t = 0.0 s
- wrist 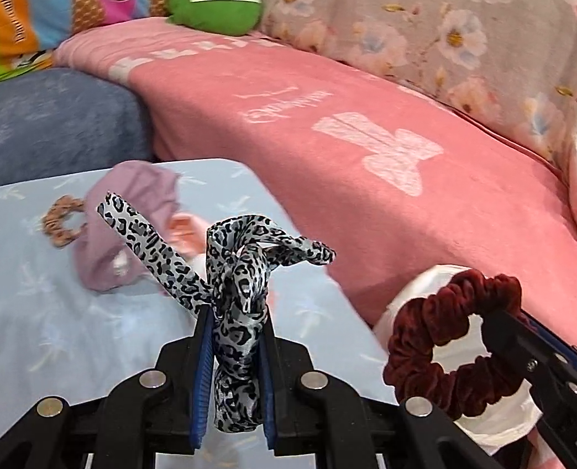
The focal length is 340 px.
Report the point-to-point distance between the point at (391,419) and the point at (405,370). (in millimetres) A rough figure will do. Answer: 104 mm
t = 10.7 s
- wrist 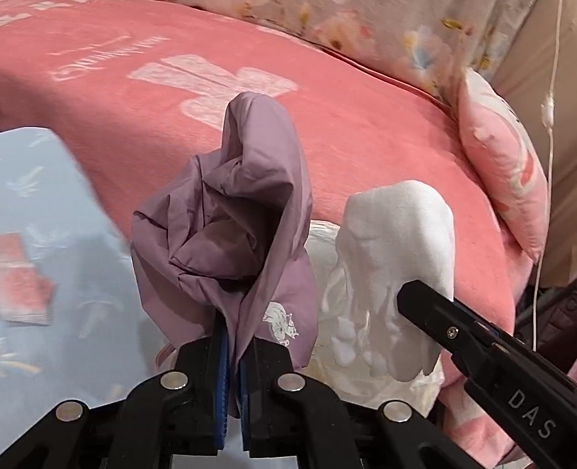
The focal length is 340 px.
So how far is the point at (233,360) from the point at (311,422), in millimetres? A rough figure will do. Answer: 34 mm
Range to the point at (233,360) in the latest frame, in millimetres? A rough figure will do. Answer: 91 mm
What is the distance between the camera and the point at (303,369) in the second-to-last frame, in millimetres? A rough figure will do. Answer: 85 mm
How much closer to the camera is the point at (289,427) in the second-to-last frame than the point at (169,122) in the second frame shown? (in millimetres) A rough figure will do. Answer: 314 mm
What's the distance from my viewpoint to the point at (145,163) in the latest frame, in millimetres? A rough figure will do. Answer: 398 mm
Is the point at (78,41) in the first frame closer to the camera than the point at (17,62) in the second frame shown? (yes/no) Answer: no
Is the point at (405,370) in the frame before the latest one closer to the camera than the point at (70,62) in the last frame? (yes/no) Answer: yes
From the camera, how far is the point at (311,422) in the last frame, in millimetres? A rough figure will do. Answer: 64 mm
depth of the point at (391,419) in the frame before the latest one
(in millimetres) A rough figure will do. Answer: 70 mm
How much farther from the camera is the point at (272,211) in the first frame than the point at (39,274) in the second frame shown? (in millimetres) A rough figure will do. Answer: 224 mm
